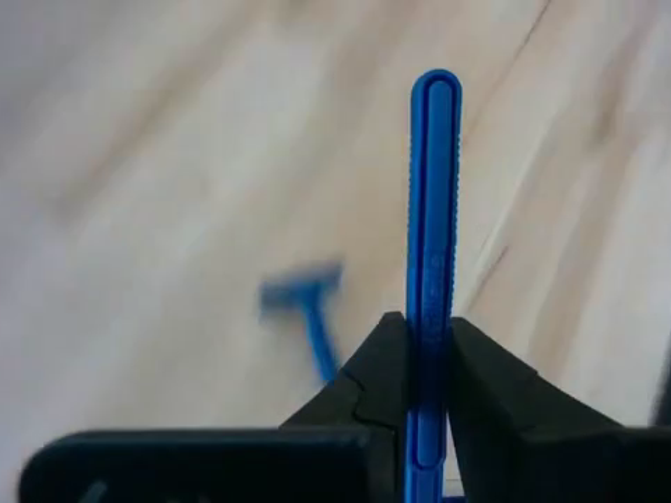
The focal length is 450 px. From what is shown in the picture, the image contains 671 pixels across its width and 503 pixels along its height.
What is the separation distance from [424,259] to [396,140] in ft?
0.56

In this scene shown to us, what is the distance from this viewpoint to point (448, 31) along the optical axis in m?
0.28

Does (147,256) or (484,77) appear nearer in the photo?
(147,256)

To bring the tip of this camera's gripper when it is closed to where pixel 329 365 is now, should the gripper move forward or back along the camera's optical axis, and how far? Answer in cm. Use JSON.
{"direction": "forward", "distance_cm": 9.9}

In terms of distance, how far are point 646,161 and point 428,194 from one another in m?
0.29

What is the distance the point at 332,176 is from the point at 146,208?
89mm

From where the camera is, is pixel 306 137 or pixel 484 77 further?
pixel 484 77

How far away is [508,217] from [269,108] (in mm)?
147

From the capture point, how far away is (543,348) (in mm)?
245

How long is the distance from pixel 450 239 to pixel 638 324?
0.24 metres

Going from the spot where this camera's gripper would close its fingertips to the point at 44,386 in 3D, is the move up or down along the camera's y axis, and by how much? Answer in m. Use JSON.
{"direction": "down", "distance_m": 0.033}

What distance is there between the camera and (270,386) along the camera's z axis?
8.14 inches

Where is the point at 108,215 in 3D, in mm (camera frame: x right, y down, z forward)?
(-98, -15, 207)

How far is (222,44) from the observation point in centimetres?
23.9

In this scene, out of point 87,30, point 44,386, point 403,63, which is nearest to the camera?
point 44,386

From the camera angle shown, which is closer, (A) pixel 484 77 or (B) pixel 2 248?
(B) pixel 2 248

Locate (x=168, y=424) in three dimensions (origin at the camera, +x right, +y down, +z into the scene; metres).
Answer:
(-0.069, 0.072, 0.194)

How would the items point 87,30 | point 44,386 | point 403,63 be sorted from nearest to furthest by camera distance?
point 44,386 → point 87,30 → point 403,63

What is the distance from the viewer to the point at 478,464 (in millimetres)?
71

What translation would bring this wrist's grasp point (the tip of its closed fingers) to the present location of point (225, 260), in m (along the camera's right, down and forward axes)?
(-0.071, -0.016, 0.107)

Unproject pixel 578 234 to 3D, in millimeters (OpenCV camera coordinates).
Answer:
(153, -11, 270)

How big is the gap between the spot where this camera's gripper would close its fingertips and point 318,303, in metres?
0.12

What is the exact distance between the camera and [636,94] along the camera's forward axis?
12.33 inches

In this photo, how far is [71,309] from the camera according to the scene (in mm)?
196

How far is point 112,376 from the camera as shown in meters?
0.19

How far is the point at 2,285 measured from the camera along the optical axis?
0.19m

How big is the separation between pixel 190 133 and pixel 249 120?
2.9 cm
